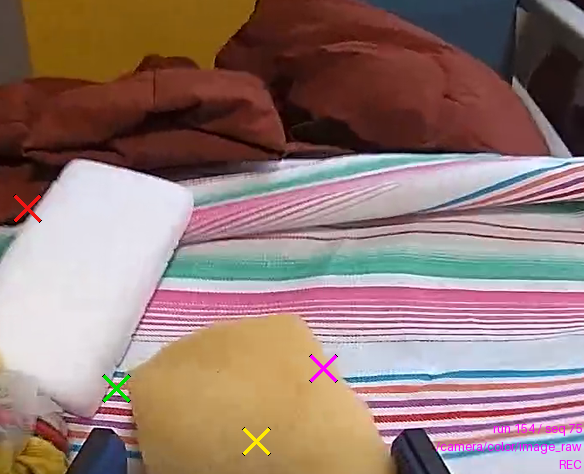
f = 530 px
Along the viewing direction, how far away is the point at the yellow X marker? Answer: 0.099 metres
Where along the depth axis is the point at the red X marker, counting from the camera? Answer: 0.217 metres
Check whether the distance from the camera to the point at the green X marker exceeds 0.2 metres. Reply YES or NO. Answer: NO
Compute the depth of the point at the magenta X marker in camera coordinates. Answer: 0.127 metres
